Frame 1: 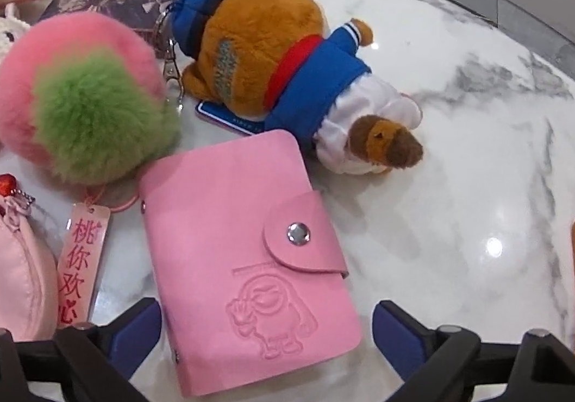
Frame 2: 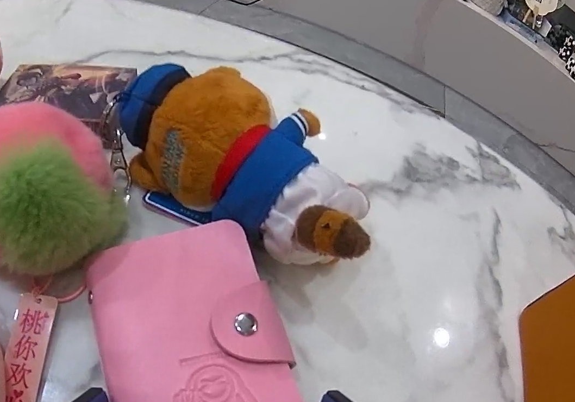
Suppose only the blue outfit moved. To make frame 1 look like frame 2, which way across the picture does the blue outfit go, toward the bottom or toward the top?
Toward the bottom.
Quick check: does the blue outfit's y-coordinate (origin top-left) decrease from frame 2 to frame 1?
Yes.
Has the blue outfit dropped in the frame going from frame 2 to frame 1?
No.
